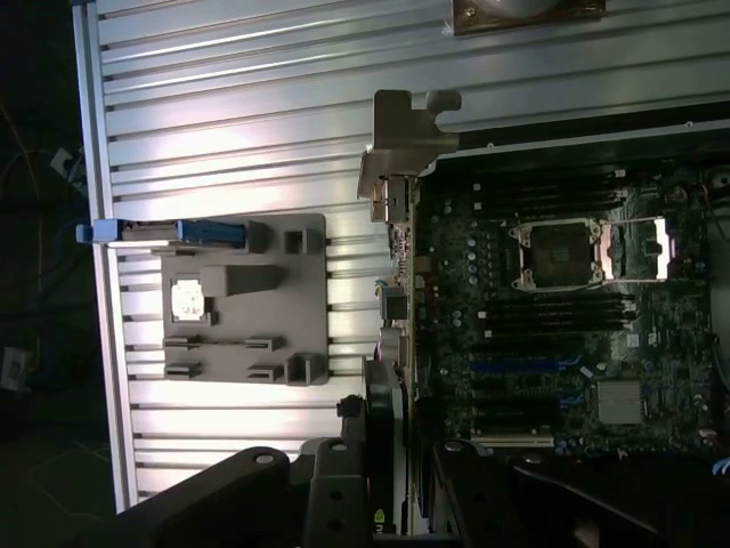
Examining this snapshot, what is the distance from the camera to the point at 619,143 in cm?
33.9

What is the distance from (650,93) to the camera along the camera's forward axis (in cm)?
46.8

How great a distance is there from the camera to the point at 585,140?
12.93 inches

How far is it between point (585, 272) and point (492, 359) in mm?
134

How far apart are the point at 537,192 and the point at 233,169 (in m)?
0.361

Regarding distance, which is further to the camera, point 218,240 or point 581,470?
point 218,240

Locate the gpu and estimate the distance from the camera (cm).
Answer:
[384,438], 13.4 cm

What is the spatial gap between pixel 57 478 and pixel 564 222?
1951mm

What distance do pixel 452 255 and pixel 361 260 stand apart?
108 millimetres

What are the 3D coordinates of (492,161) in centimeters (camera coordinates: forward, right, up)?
(38.7, 11.1, 10.2)

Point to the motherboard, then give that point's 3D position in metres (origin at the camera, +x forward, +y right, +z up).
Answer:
[548,331], at (0.478, 0.197, -0.056)

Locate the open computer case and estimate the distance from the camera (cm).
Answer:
[399,150], 12.6 cm

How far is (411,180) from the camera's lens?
14.5 centimetres

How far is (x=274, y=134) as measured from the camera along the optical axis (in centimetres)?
54.8

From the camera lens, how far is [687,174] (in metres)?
0.450

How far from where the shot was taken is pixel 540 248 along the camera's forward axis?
47.6 centimetres

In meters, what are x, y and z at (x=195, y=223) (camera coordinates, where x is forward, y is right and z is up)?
(0.412, -0.155, 0.052)

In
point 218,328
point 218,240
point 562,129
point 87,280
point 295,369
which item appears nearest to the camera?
point 562,129

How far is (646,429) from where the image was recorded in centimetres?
46.6

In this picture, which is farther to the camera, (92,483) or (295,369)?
(92,483)
